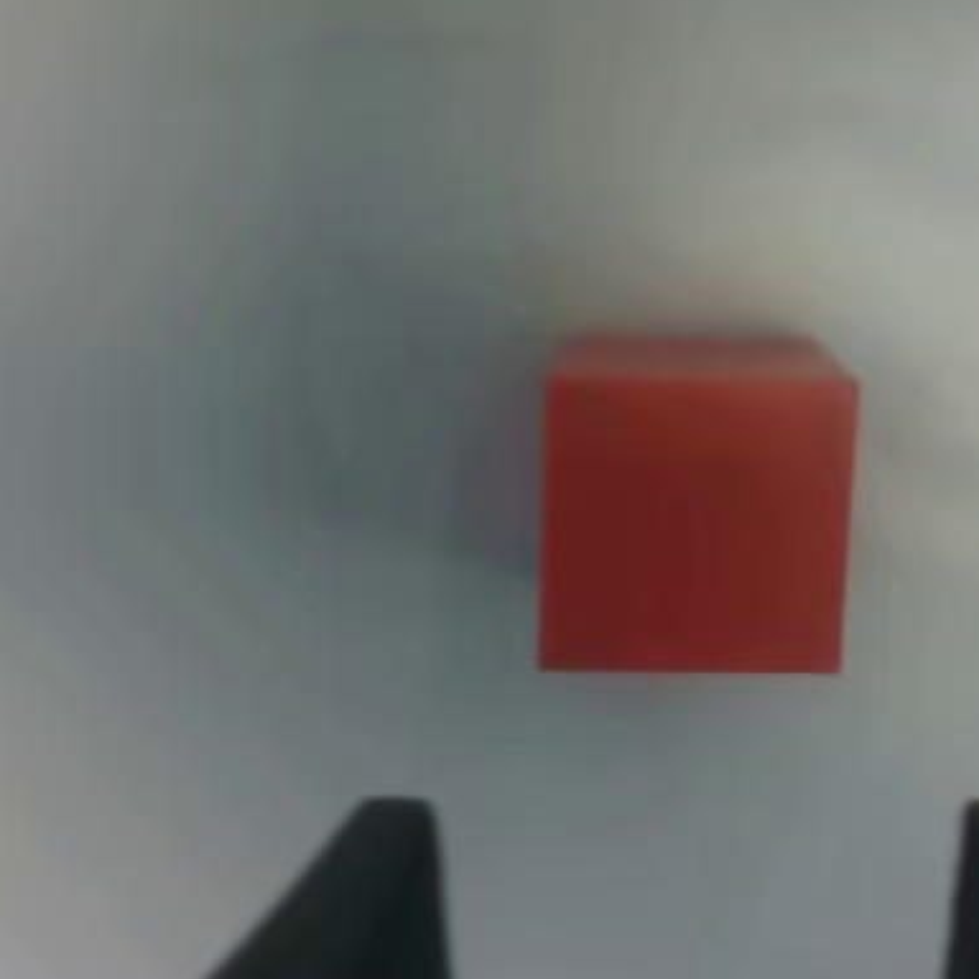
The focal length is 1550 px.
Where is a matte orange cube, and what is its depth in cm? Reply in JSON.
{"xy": [702, 455], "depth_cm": 20.0}
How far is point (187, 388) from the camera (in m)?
0.25
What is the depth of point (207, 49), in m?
0.23
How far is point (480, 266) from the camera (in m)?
0.24
